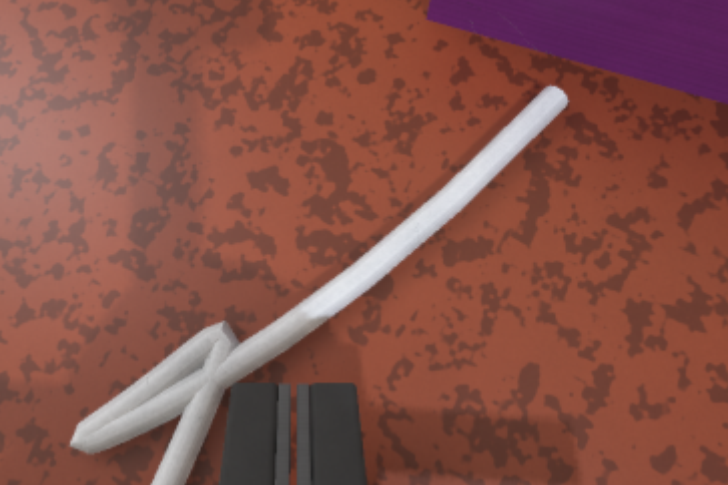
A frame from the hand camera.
- Does the spot at pixel [147, 21] lie left or right of the jaws?
- Left.
- Which direction and how far sideways to align the fingertips with the spot at pixel [341, 233]? A rough figure will do. Don't use digits.
- Right: eleven millimetres.
- In the eye-in-hand camera, how far vertically is the spot at pixel [147, 21] from the gripper's approach line? A rough figure will do. Don't use digits.
- Up: forty-nine millimetres.
